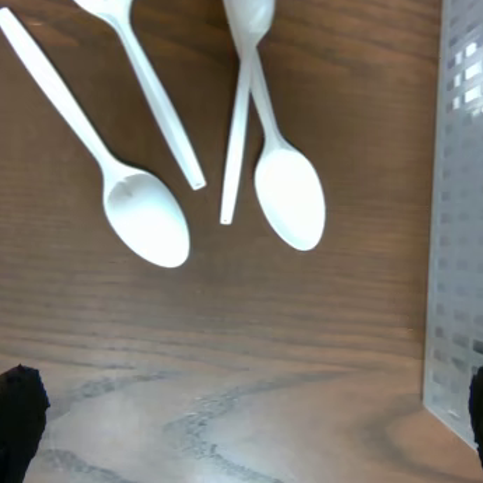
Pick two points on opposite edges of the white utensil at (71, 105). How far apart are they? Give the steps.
Real span ≈ 16.9 cm
Endpoints: (7, 9), (178, 265)
Apparent span = √((178 − 7)² + (265 − 9)²) = 308 px
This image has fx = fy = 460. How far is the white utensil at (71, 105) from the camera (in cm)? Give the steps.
Distance from the camera = focal length × real span ÷ apparent span = 460 × 16.9 ÷ 308 = 25.2 cm
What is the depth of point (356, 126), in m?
0.280
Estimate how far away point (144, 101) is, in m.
0.259
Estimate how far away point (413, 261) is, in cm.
28.4
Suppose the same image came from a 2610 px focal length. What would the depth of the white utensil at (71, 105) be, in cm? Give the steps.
Distance from the camera = focal length × real span ÷ apparent span = 2610 × 16.9 ÷ 308 = 143.2 cm
